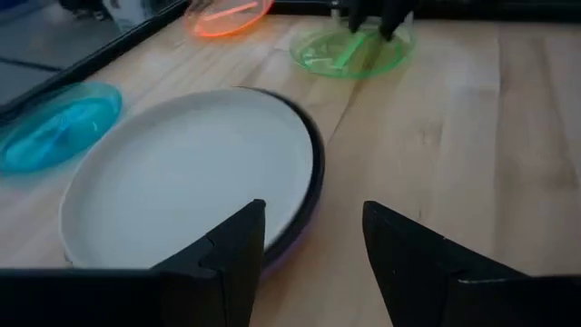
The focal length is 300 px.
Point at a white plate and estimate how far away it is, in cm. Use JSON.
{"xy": [212, 153], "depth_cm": 25.6}
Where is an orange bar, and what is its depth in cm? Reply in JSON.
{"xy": [211, 17], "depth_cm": 51.3}
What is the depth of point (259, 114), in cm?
26.0
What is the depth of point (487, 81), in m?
0.309
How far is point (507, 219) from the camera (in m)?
0.202
